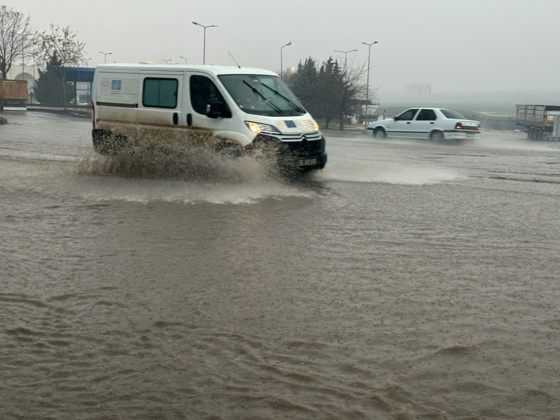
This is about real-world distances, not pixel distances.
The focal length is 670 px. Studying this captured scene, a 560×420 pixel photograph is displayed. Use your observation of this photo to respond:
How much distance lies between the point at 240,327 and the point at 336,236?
302 cm

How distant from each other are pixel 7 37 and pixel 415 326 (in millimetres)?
69121

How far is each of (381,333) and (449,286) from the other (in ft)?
4.22

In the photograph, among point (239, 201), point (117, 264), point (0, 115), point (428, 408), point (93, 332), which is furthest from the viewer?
point (0, 115)

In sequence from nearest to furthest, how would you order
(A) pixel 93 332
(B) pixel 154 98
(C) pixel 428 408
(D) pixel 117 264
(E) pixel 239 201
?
(C) pixel 428 408 < (A) pixel 93 332 < (D) pixel 117 264 < (E) pixel 239 201 < (B) pixel 154 98

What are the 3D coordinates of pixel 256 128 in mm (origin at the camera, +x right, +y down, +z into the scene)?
(-365, -1292, 10614)

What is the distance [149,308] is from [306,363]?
54.3 inches

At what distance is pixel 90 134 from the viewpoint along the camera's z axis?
23660mm

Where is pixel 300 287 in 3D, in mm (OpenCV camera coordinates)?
(161, 605, 5225)

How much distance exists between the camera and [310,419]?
311cm

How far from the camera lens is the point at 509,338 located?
4.18m

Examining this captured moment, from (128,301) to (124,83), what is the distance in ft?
26.4

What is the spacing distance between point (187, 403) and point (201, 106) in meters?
8.39

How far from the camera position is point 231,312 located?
4598mm

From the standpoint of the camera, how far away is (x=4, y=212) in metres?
8.05

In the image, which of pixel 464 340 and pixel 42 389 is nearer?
pixel 42 389

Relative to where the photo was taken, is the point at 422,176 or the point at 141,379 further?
the point at 422,176

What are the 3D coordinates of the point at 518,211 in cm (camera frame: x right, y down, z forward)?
(315, 2, 893)

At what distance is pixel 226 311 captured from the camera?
4.62m

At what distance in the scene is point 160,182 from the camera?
11.0m

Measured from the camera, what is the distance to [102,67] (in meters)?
12.5

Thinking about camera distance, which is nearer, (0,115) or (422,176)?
(422,176)

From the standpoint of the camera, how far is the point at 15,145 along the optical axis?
1713 cm
